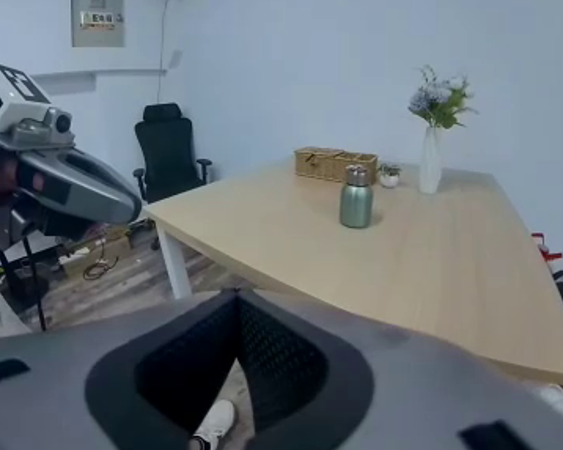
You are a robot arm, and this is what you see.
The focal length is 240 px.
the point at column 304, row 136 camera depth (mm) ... 1449
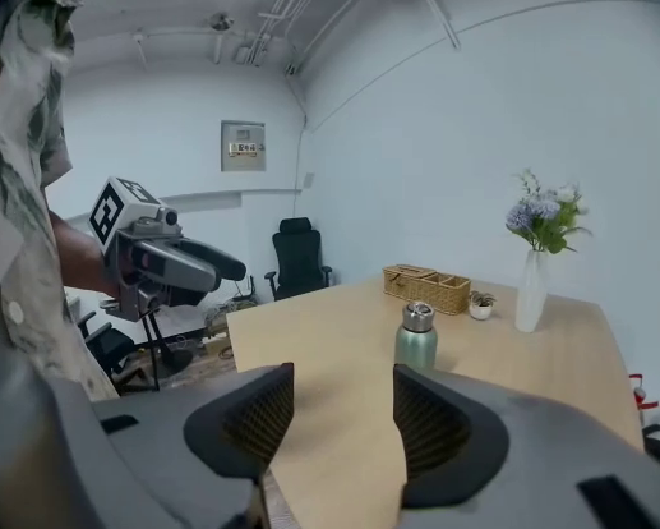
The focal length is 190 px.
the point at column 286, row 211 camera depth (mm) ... 2238
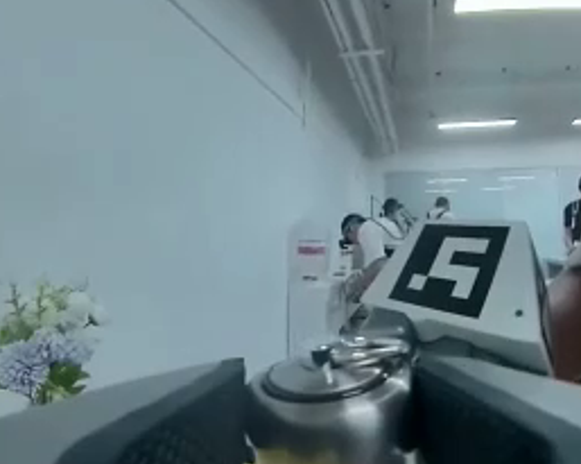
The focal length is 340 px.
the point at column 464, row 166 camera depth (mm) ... 5328
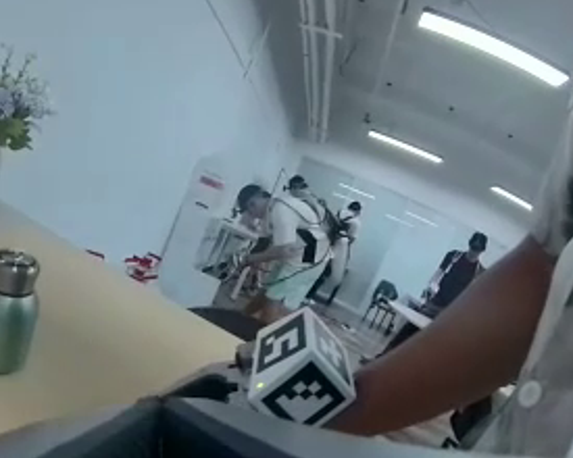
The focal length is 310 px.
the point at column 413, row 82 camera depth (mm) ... 4870
